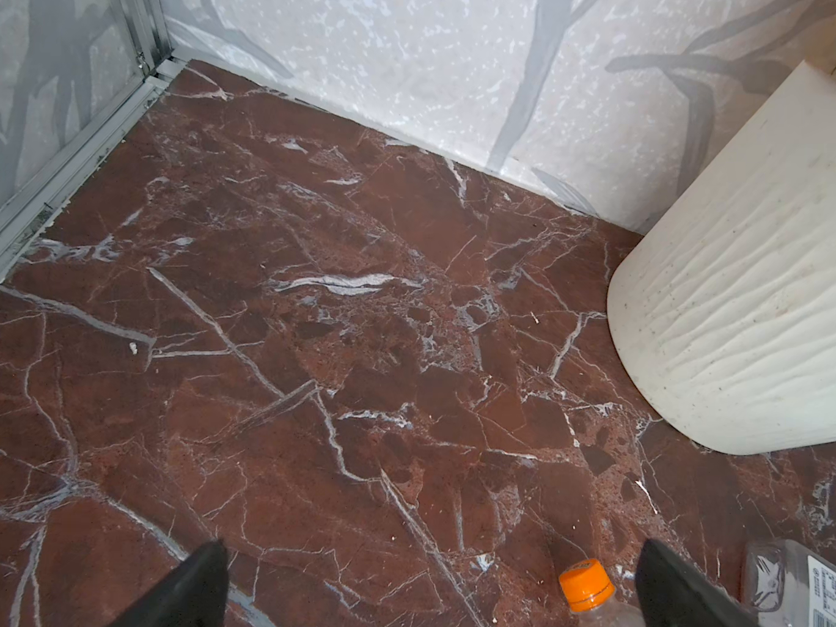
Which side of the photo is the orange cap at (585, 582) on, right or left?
right
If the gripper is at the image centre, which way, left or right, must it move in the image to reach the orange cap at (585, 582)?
right
